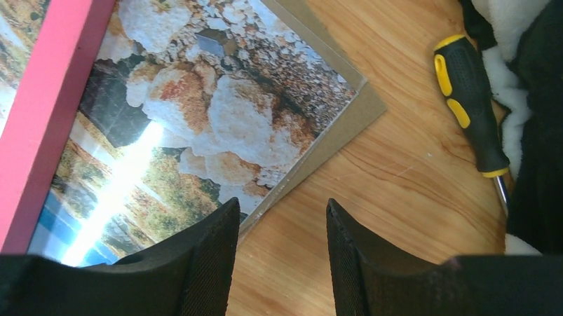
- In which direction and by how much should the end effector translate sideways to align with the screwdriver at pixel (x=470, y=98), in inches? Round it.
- Right by 5 in
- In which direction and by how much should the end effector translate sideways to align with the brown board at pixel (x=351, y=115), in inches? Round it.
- Right by 2 in
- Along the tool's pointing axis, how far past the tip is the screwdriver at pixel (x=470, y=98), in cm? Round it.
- 9 cm
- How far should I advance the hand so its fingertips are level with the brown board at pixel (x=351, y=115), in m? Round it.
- 0.09 m
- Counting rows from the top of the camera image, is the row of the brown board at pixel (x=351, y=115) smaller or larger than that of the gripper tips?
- Smaller
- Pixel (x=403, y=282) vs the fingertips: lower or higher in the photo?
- Lower
